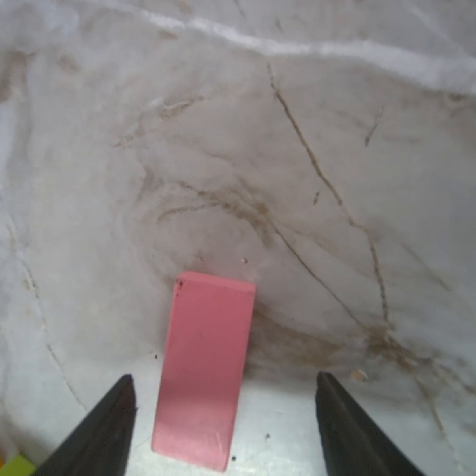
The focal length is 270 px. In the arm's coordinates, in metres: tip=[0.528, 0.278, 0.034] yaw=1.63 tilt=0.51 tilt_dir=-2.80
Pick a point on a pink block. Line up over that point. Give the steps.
Pink block: at (202, 370)
Spot straight below the gripper: (228, 389)
Gap right in the image: about -0.009 m
Gap up in the image: about 0.007 m
Image right, in the arm's axes = (cos(yaw), sin(yaw)) = (cos(1.63), sin(1.63)) = (-0.059, 0.998)
Image up, in the arm's axes = (-sin(yaw), cos(yaw)) = (-0.998, -0.059)
Move = gap right * image right + gap up * image up = -0.009 * (-0.059, 0.998) + 0.007 * (-0.998, -0.059) = (-0.006, -0.009) m
New position = tip + move = (0.528, 0.278) + (-0.006, -0.009) = (0.522, 0.269) m
Distance to move = sqrt((-0.006)^2 + (-0.009)^2) = 0.011 m
Lined up already (within 0.02 m)? 0.011 < 0.02, so yes
